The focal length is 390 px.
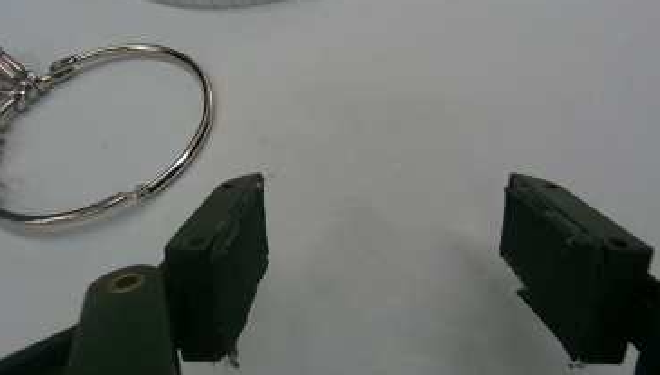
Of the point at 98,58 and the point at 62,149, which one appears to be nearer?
the point at 62,149

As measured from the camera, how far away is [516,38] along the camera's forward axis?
0.161 meters

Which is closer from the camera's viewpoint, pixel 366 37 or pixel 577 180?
pixel 577 180

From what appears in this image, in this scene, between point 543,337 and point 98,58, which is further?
point 98,58

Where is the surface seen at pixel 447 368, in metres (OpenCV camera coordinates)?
(0.031, 0.048, 0.104)

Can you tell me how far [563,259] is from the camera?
2.76 inches

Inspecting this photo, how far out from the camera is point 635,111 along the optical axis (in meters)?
0.138

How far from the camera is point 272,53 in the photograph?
0.170m

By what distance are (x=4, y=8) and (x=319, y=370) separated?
23.7 centimetres

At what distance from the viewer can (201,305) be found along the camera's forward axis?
0.217ft

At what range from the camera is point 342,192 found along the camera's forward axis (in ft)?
0.437

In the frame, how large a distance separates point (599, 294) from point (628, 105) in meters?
0.113

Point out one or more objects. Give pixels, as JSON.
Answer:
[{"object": "big silver key ring", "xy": [103, 131]}]

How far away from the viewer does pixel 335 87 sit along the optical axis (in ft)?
0.515

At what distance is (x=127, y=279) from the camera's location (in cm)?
6.6

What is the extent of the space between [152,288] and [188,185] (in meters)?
0.082

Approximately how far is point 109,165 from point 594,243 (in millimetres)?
152

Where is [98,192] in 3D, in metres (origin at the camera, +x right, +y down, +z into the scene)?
(-0.082, 0.002, 0.143)
